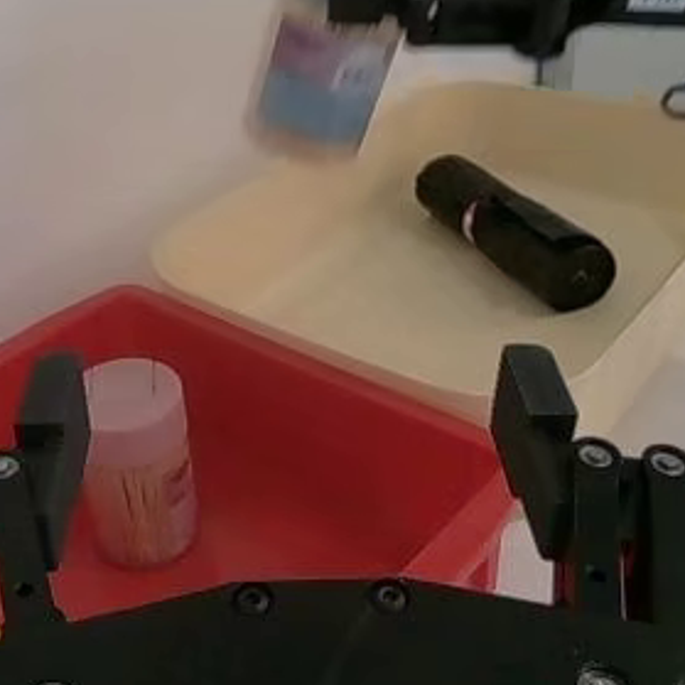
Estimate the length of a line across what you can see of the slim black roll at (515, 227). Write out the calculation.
Physical size ≈ 4.9 cm
Endpoints: (493, 264), (533, 200)
Size in the image = √((533 − 493)² + (264 − 200)²) = 75 px
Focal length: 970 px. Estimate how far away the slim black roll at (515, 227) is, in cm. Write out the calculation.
Distance = focal length × physical size / size in the image = 970 × 4.9 / 75 = 63.4 cm
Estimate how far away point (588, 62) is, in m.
0.927
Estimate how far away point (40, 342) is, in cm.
48.2
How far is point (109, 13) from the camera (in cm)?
51.7
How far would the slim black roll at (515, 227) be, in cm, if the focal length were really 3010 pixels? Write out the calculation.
Distance = focal length × physical size / size in the image = 3010 × 4.9 / 75 = 196.7 cm
